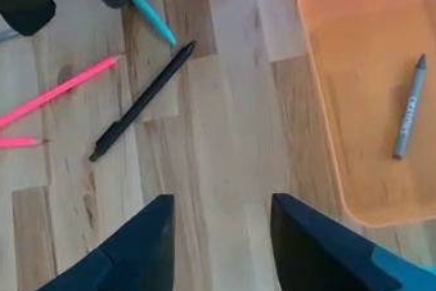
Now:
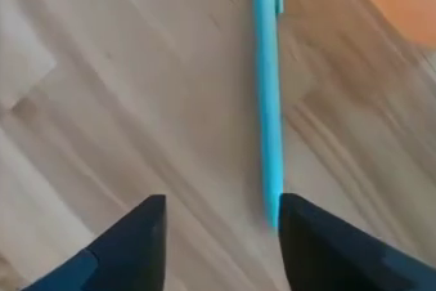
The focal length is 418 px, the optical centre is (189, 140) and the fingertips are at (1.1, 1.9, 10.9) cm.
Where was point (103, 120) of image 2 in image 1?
[181, 151]
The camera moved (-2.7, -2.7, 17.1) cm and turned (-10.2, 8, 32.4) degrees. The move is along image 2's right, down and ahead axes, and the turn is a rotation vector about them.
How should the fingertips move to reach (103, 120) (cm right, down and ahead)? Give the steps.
Match in image 1: (181, 151)
Lens distortion: small
With the camera's turn undone = (181, 151) rotated by (10.2, -8, -32.4) degrees = (111, 99)
Parallax in y = 99 − 120 = -21 px
Pixels from centre = 99 − 140 = -41 px
Depth = (focal length × move down − pixels from centre × move ahead) / parallax = (418 × (-2.7) − (-41) × 17.1) / (-21) = (-1128.6 − (-701.1)) / (-21) = -427.5 / (-21) = 20.4 cm
Right of the camera = (x − centre x) × depth / focal length = (103 − 189) × 20.4 / 418 = -4.2 cm
Down from the camera = (y − centre y) × depth / focal length = (120 − 140) × 20.4 / 418 = -1.0 cm
From the fingertips = (right, down, depth) − fingertips = (-4.2, -1.0, 20.4) − (1.1, 1.9, 10.9) = (-5.3, -2.9, 9.5) cm
Is that point where the fingertips would close? no
